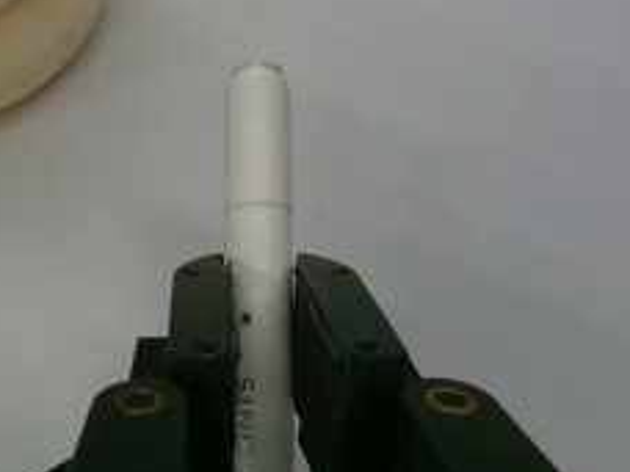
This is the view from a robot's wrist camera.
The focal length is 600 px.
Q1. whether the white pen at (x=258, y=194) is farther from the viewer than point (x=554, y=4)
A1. No.

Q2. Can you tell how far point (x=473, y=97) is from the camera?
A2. Roughly 19.4 cm.

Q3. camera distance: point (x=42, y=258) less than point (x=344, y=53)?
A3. Yes.

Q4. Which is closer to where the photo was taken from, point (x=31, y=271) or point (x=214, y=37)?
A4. Point (x=31, y=271).

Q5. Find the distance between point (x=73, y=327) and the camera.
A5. Roughly 15.1 cm.

